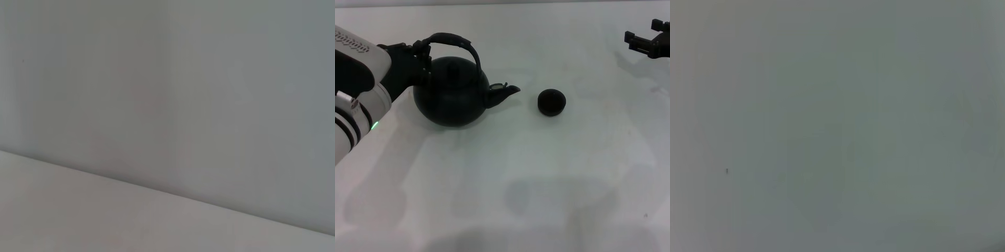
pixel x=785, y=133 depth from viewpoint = 387 millimetres
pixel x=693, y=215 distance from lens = 371 millimetres
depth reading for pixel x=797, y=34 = 378 millimetres
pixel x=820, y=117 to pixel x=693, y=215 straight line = 108 millimetres
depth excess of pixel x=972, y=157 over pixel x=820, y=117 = 62 millimetres
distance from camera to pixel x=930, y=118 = 434 millimetres
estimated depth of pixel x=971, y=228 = 470 millimetres
